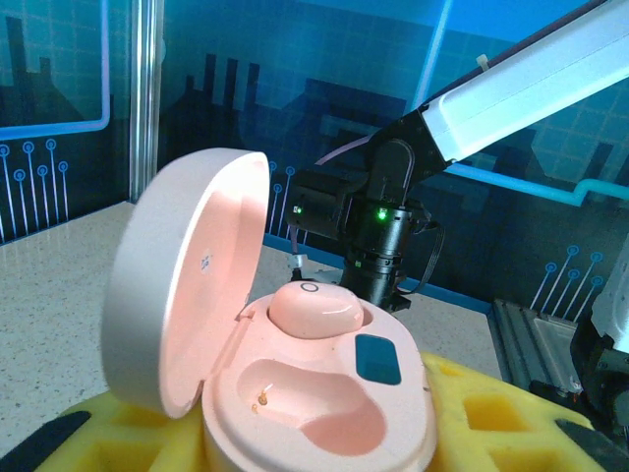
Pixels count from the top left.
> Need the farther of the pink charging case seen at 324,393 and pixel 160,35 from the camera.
Pixel 160,35.
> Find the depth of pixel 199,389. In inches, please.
About 2.5 in.
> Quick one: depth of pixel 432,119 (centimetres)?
About 31.8 cm.
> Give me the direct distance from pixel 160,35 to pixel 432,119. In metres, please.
About 0.592 m.
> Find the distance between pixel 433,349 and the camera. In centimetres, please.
About 51.5 cm.
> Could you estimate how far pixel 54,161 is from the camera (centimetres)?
About 60.7 cm.
